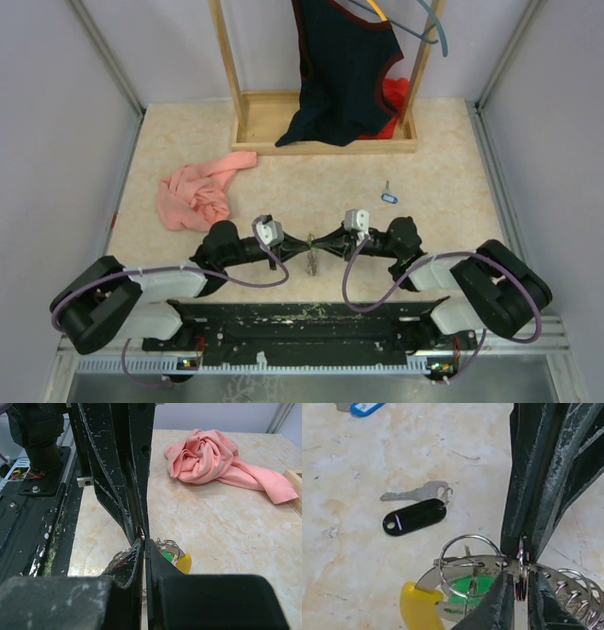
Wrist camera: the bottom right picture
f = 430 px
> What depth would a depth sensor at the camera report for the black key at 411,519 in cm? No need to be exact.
33 centimeters
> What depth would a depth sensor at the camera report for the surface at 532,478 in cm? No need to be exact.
14 centimeters
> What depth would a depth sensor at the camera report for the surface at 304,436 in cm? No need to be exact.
41 centimeters
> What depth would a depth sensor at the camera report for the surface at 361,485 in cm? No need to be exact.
37 centimeters
